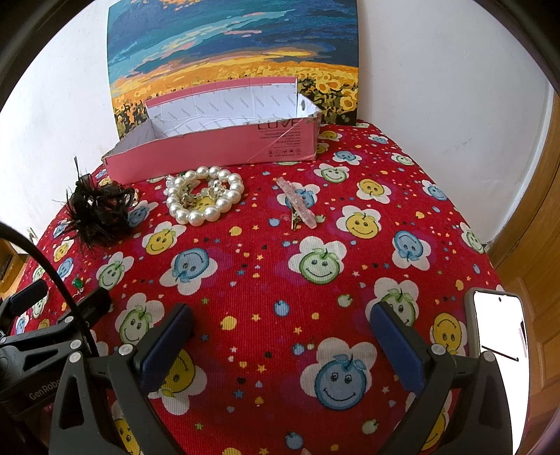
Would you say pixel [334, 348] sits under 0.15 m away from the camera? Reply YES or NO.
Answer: YES
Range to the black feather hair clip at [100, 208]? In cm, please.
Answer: approx. 13.4 cm
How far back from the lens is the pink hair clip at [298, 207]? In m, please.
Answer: approx. 0.164 m
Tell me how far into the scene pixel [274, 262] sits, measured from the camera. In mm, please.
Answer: approx. 139 mm
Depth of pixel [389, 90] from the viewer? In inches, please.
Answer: approx. 12.7 in
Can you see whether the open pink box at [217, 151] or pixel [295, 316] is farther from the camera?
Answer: the open pink box at [217, 151]
